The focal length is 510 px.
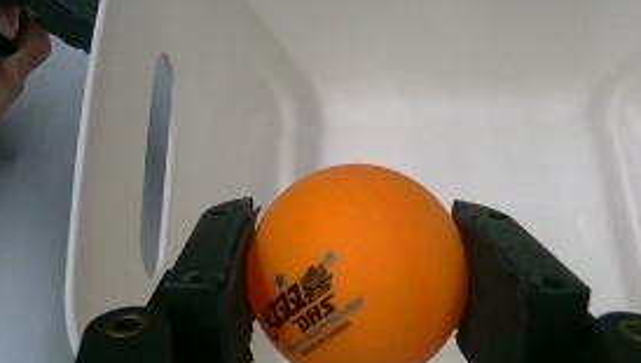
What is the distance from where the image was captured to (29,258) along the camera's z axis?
266mm

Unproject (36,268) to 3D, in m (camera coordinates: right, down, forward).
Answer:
(-0.152, 0.046, 0.264)

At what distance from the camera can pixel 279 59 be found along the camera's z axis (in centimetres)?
26.9

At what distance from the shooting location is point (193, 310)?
0.063 m

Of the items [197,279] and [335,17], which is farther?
[335,17]

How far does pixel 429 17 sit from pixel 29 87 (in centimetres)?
23.9

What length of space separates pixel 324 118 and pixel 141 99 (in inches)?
5.73

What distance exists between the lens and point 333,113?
0.296 metres

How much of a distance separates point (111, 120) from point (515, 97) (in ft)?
0.765

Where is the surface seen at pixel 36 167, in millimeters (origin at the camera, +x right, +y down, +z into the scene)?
(-164, -8, 286)

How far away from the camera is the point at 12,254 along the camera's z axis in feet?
0.873

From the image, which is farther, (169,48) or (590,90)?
(590,90)

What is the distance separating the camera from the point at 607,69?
0.931 ft

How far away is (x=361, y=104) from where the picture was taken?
0.972ft

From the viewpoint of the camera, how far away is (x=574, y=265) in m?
0.268

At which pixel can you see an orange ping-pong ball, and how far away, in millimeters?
(356, 272), 70 millimeters

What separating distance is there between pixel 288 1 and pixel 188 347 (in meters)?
0.202

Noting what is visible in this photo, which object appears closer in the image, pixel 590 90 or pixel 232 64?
pixel 232 64
